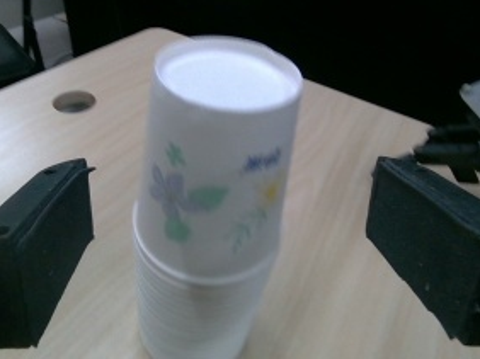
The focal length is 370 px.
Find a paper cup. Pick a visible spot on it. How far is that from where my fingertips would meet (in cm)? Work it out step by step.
Where the fingertips would meet: pixel (225, 179), depth: about 11.4 cm
Paper cup: pixel (227, 84), depth: about 13.7 cm
Forward = object depth - fingertip depth = 13.7 - 11.4 = 2.3 cm
Right of the fingertips: about 0.3 cm
Down from the fingertips: about -3.4 cm
Total distance = sqrt(forward^2 + right^2 + down^2) = sqrt(2.3^2 + 0.3^2 + (-3.4)^2) = 4.1 cm
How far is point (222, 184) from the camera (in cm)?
12.7
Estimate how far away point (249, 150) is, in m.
0.121
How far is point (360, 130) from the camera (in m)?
0.434
